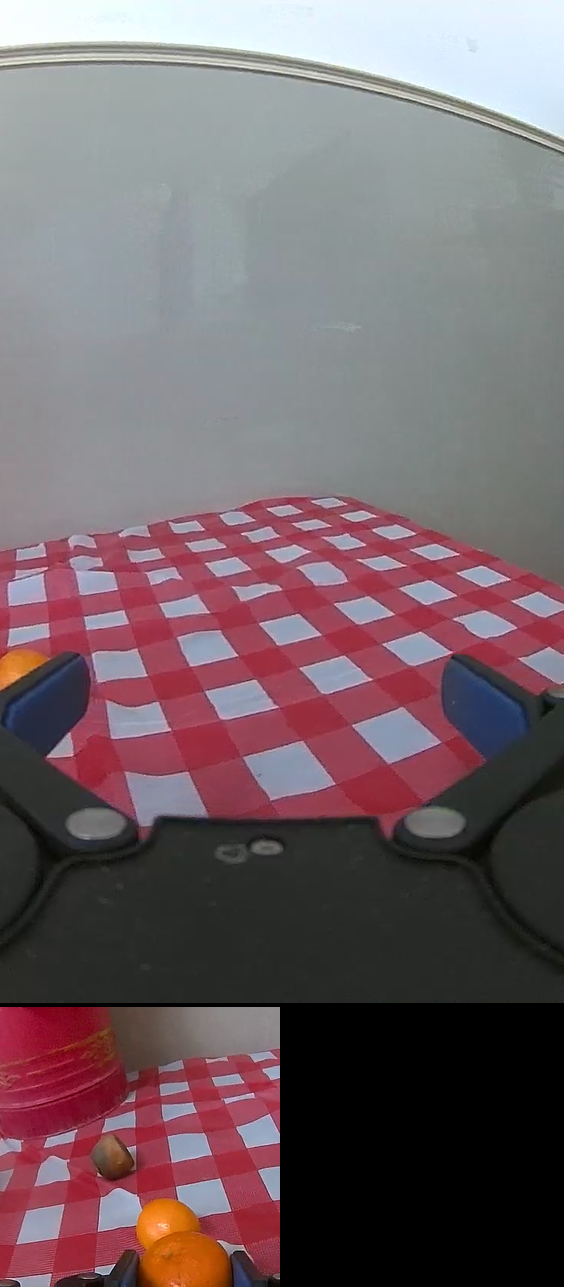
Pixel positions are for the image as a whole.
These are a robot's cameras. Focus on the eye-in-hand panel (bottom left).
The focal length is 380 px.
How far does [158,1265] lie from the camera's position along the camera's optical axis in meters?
0.13

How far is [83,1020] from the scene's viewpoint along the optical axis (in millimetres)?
341

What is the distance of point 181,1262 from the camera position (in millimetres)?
128

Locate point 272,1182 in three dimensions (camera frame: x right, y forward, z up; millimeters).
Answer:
(85, 236, -23)

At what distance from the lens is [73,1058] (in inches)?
13.52

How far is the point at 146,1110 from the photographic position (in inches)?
14.25

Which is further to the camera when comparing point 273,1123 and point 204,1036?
point 204,1036

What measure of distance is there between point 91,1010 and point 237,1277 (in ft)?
0.98

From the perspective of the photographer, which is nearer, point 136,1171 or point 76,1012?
point 136,1171

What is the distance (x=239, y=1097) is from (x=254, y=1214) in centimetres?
15.0

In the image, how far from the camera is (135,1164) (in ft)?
0.95

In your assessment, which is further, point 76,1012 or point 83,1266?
point 76,1012

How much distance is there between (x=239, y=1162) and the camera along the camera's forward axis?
0.860ft

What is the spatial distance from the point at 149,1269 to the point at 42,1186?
0.587 ft

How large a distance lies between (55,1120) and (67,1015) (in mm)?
97

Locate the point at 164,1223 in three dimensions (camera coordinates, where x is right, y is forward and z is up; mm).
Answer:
(12, 187, -37)

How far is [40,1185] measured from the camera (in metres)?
0.29
